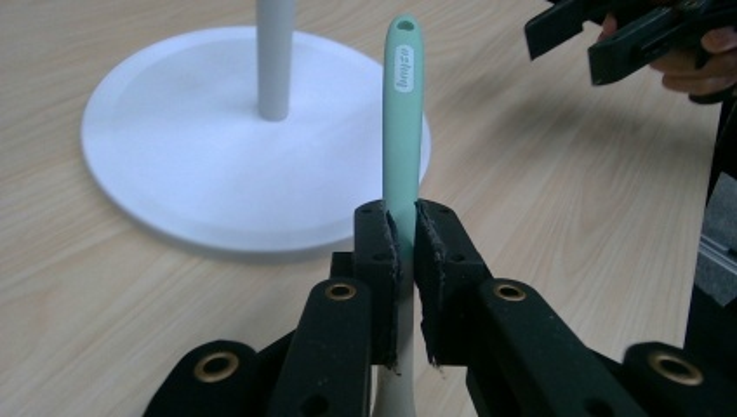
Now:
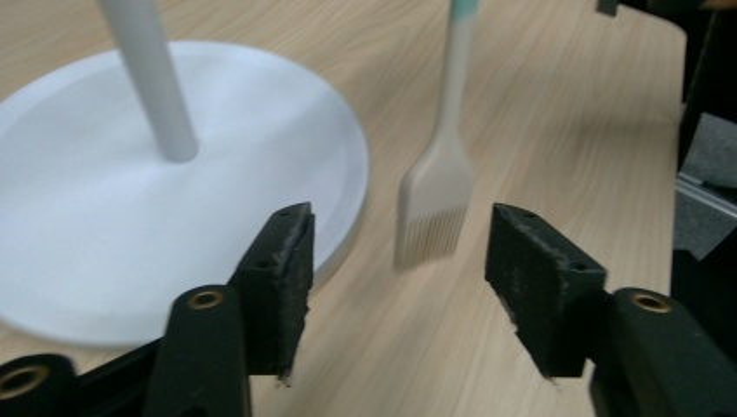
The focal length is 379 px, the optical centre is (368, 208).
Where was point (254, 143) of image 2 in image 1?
[334, 116]
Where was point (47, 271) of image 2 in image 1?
[163, 185]
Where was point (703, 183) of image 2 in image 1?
[728, 250]
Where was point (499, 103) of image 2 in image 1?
[547, 120]
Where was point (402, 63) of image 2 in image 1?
[462, 75]
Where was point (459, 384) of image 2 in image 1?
hidden
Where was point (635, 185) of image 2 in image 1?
[667, 206]
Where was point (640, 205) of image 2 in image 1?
[670, 224]
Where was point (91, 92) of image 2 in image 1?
[201, 57]
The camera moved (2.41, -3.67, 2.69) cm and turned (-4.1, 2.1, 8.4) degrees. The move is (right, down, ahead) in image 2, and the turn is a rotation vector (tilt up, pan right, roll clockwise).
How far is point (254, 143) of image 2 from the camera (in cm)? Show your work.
In image 1: (334, 116)
Lens distortion: small
Corrected for the turn = (334, 116) rotated by (4.1, -2.1, -8.4) degrees = (304, 94)
Disparity in x = 304 − 254 = 50 px
Pixels from centre = 304 − 368 = -64 px
Depth = (focal length × move right − pixels from centre × move ahead) / disparity = (379 × 2.41 − (-64) × 2.69) / 50 = (913.39 − (-172.16)) / 50 = 1085.55 / 50 = 21.7 cm
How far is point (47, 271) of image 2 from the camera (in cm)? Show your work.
In image 1: (163, 185)
Lens distortion: small
Corrected for the turn = (163, 185) rotated by (4.1, -2.1, -8.4) degrees = (141, 189)
Disparity in x = 141 − 47 = 94 px
Pixels from centre = 141 − 368 = -227 px
Depth = (focal length × move right − pixels from centre × move ahead) / disparity = (379 × 2.41 − (-227) × 2.69) / 94 = (913.39 − (-610.63)) / 94 = 1524.02 / 94 = 16.2 cm
